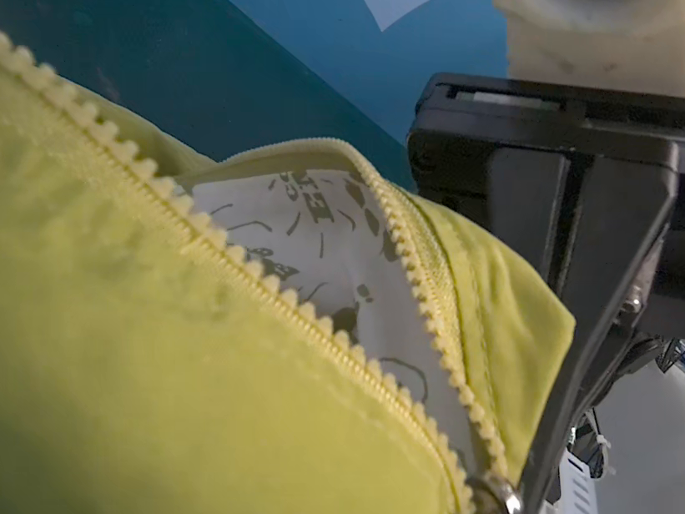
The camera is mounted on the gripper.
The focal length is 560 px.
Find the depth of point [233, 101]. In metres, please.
0.516

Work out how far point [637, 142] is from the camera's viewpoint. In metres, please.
0.129

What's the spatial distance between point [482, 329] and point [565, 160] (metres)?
0.061

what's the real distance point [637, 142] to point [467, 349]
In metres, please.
0.075

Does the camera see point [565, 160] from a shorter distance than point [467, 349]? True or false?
False

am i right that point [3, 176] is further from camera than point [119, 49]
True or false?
False

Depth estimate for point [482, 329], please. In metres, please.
0.096

